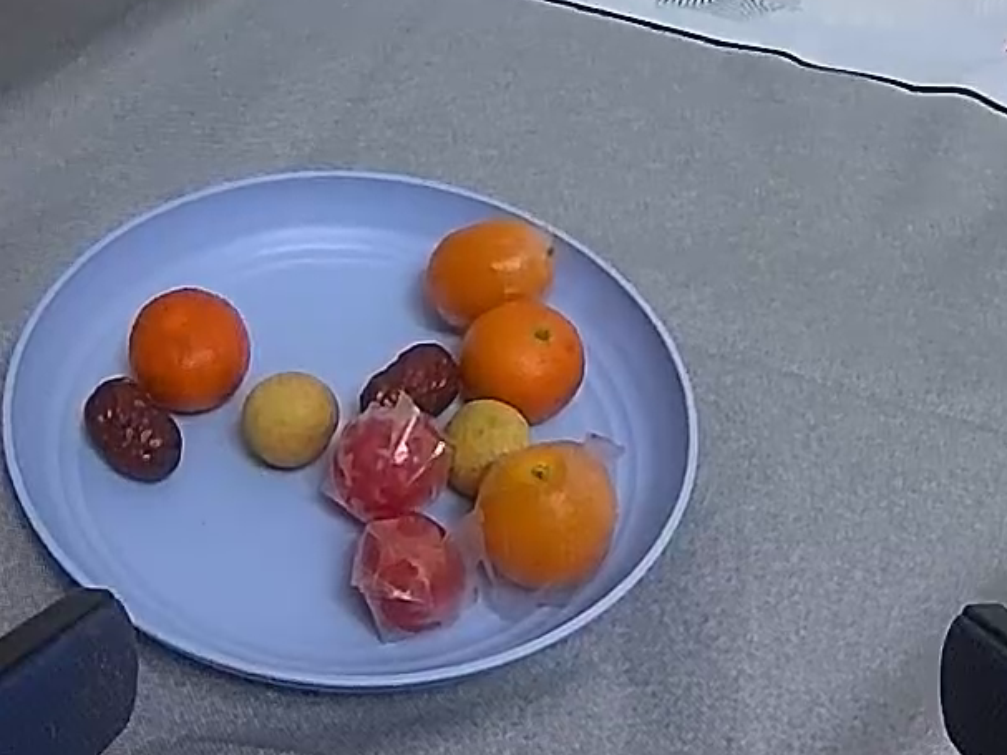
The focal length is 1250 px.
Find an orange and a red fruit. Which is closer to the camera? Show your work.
Orange: pixel (188, 339), depth ≈ 35.5 cm
Red fruit: pixel (408, 571), depth ≈ 31.2 cm
Comparison: 31.2 < 35.5
Closer: red fruit
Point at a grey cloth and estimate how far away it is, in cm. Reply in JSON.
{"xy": [989, 354], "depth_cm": 43.9}
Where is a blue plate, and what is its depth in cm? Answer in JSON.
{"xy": [224, 565], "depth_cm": 32.8}
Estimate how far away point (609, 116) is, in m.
0.524
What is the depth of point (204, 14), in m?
0.532
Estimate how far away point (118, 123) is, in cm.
46.6
